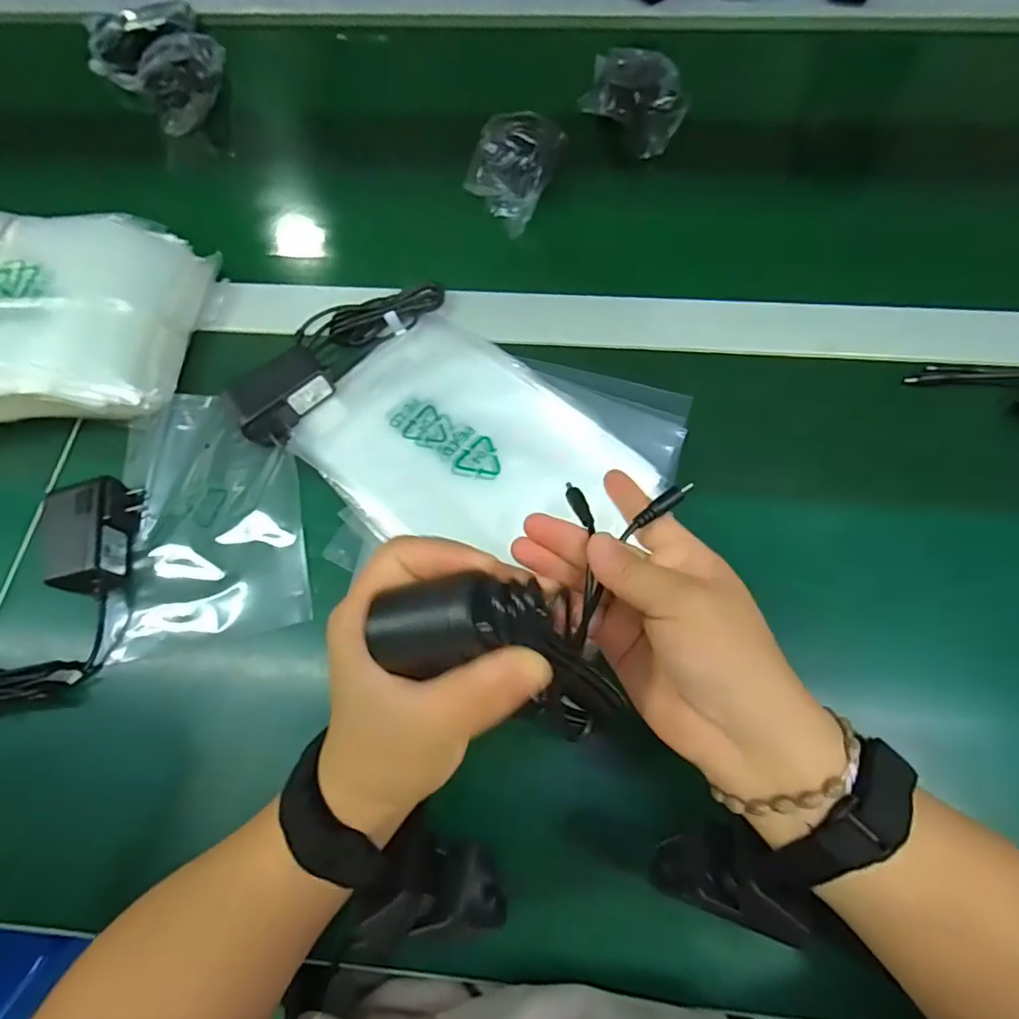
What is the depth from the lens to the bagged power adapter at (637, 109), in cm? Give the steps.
Edges: (595, 57), (677, 131)
Physical size across the view ≈ 10.7 cm
Apparent size = √((677 − 595)² + (131 − 57)²) = 110 px
Focal length ≈ 540 px
Distance = focal length × physical size ÷ apparent size = 540 × 10.7 ÷ 110 = 52.5 cm
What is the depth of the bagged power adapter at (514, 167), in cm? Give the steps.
Edges: (544, 116), (493, 216)
Physical size across the view ≈ 10.2 cm
Apparent size = √((544 − 493)² + (216 − 116)²) = 112 px
Distance = focal length × physical size ÷ apparent size = 540 × 10.2 ÷ 112 = 49.2 cm
